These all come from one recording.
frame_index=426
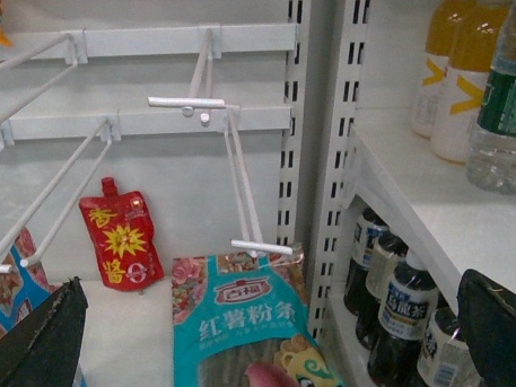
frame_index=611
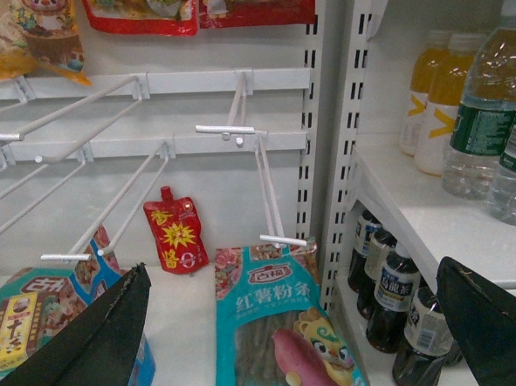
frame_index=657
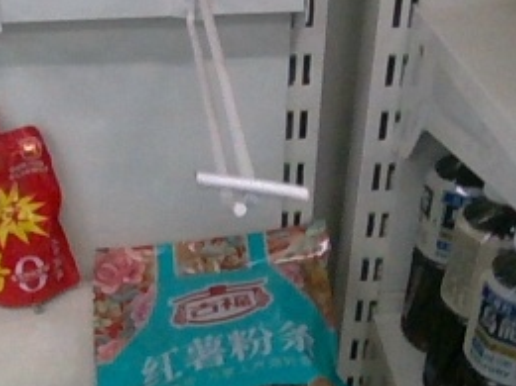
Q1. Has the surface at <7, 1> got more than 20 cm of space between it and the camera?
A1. Yep

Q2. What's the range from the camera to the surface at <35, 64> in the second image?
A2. 47 cm

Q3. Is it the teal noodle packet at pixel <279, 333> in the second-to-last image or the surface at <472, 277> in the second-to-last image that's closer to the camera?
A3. The surface at <472, 277> in the second-to-last image

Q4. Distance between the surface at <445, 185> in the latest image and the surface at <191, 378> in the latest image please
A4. 25 cm

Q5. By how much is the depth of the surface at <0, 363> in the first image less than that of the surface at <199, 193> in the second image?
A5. 57 cm

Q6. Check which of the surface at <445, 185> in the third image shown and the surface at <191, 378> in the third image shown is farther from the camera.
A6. The surface at <445, 185> in the third image shown

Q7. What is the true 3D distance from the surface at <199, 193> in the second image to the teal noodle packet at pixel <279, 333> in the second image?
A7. 28 cm

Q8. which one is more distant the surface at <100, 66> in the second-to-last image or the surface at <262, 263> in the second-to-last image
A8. The surface at <262, 263> in the second-to-last image

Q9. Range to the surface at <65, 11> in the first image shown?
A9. 49 cm

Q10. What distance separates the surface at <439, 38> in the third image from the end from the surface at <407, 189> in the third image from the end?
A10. 18 cm

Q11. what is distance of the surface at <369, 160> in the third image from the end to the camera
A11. 55 cm

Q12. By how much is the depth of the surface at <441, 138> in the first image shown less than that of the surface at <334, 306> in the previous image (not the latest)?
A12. 22 cm

